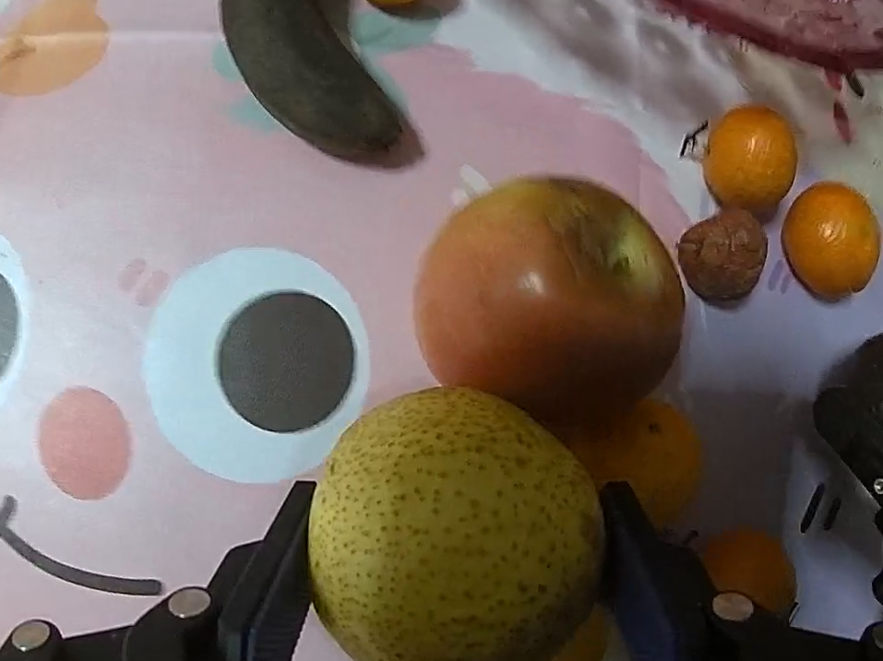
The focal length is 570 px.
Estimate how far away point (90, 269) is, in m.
0.149
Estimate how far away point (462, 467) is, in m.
0.093
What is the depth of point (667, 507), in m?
0.148
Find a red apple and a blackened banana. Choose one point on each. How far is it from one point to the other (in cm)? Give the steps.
Red apple: pixel (551, 303), depth: about 12.1 cm
Blackened banana: pixel (290, 53), depth: about 14.5 cm
Offset across the image: about 10.3 cm
Depth offset = 14.5 - 12.1 = 2.4 cm
Distance = sqrt(offset across the image^2 + depth offset^2) = sqrt(10.3^2 + 2.4^2) = 10.6 cm
